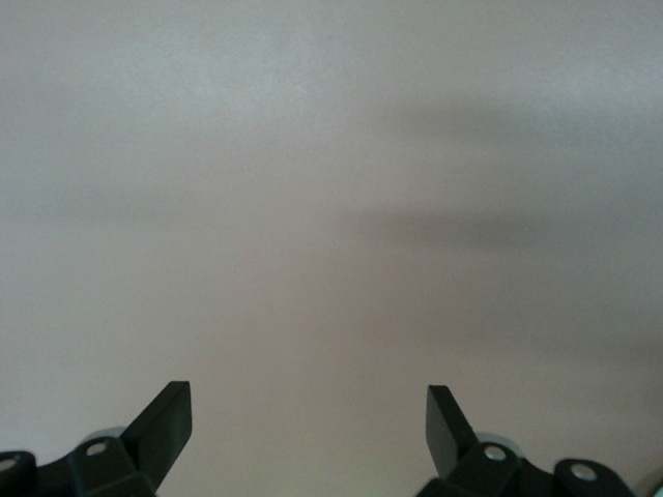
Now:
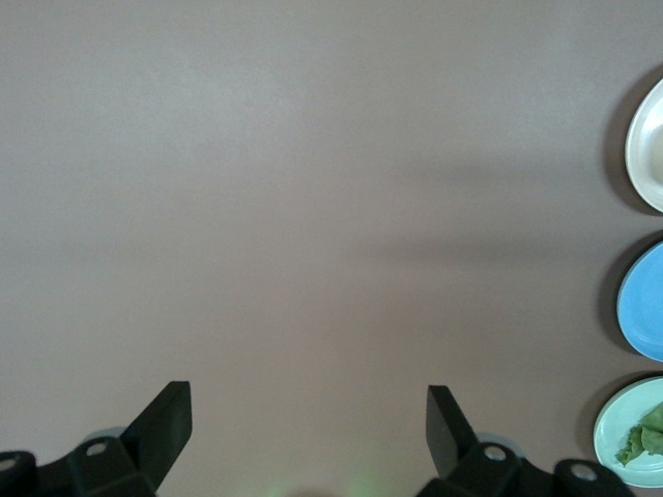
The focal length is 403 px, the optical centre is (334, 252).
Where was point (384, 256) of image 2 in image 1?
[428, 310]
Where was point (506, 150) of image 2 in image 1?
[591, 200]
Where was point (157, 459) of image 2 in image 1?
on the gripper
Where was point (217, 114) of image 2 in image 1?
[238, 135]
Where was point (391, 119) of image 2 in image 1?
[453, 154]
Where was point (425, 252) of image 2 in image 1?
[476, 309]
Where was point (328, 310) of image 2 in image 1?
[357, 362]
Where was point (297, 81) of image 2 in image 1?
[340, 101]
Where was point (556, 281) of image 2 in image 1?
[629, 351]
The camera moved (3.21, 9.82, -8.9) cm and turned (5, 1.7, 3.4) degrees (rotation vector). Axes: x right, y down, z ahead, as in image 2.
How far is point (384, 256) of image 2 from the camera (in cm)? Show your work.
In image 1: (428, 310)
Lens distortion: small
With the camera's turn undone = (428, 310) rotated by (-5, -1.7, -3.4) degrees = (421, 340)
Parallax in y = 340 - 256 = 84 px
Pixels from centre = 340 - 252 = 88 px
Depth = (focal length · move down - pixels from centre · move ahead) / parallax = (403 · 9.82 - 88 · (-8.9)) / 84 = (3957.46 - (-783.2)) / 84 = 4740.66 / 84 = 56.4 cm
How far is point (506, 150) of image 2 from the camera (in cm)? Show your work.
In image 1: (591, 200)
Lens distortion: small
With the camera's turn undone = (591, 200) rotated by (-5, -1.7, -3.4) degrees = (570, 222)
Parallax in y = 222 - 150 = 72 px
Pixels from centre = 222 - 252 = -30 px
Depth = (focal length · move down - pixels from centre · move ahead) / parallax = (403 · 9.82 - (-30) · (-8.9)) / 72 = (3957.46 - 267) / 72 = 3690.46 / 72 = 51.3 cm
